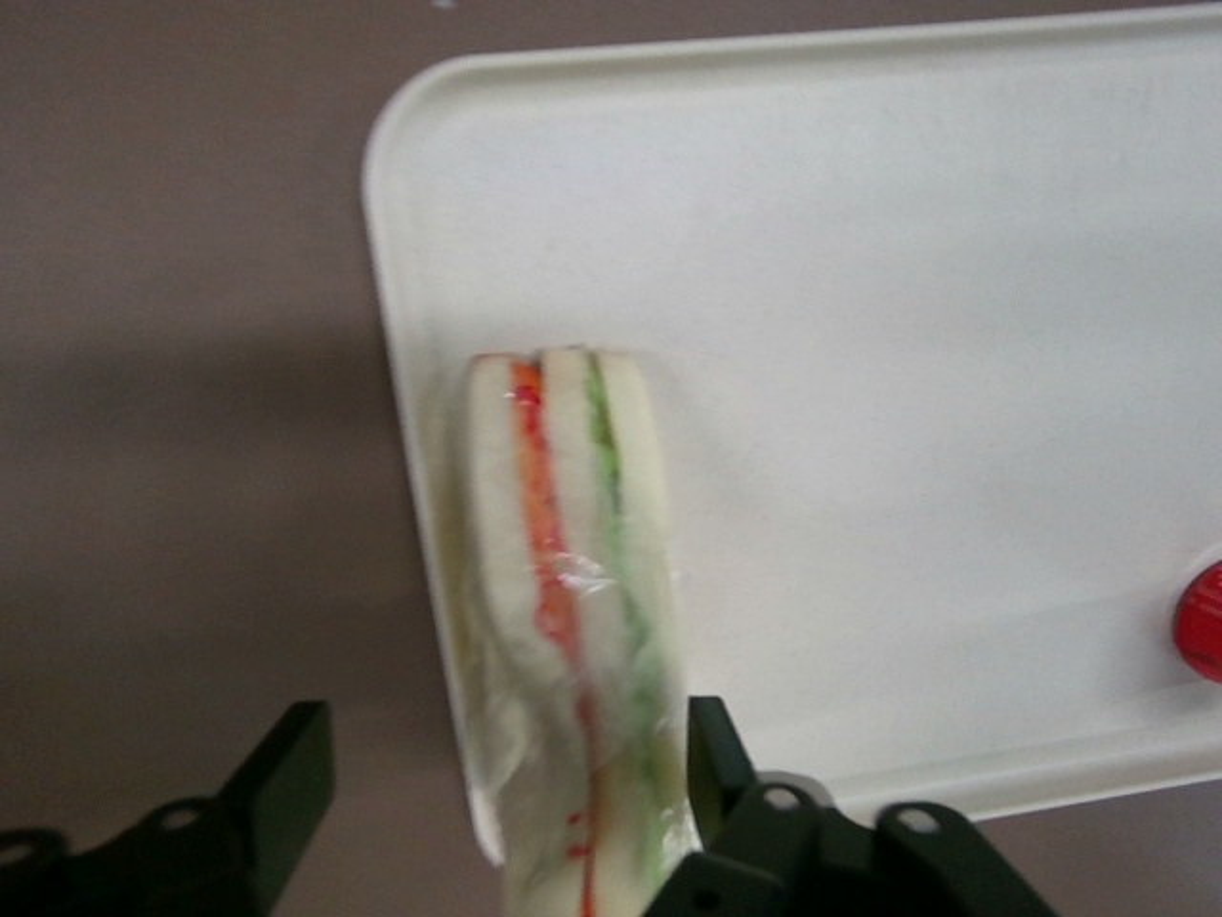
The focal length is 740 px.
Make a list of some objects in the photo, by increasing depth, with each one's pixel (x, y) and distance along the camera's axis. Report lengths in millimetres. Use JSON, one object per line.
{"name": "wrapped sandwich", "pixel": [579, 703], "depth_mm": 154}
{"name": "white tray", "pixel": [925, 325], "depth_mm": 236}

